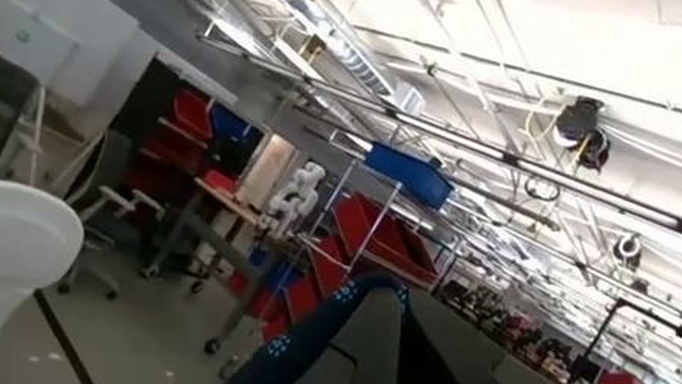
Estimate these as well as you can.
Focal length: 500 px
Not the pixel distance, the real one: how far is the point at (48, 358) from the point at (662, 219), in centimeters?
Approx. 345.2 cm
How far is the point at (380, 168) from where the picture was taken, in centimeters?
Approx. 330.8 cm
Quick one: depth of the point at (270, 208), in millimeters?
Approx. 3525 mm
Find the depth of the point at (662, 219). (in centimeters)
Approx. 283.7 cm
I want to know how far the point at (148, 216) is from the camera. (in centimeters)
Approx. 432.2 cm
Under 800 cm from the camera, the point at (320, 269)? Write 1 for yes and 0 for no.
1
